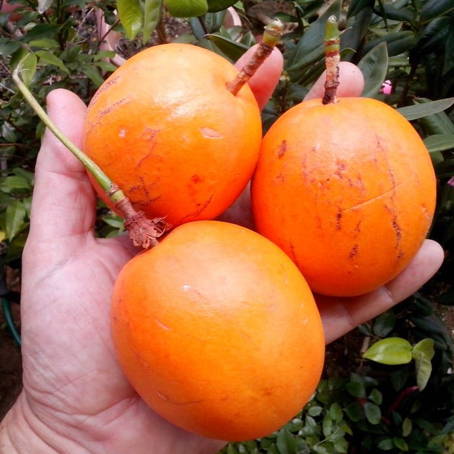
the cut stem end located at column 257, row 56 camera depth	10.0 in
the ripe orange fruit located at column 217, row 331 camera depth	9.5 in
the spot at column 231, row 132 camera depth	10.3 in
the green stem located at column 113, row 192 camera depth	10.2 in
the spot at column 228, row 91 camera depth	10.5 in
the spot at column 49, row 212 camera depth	12.4 in
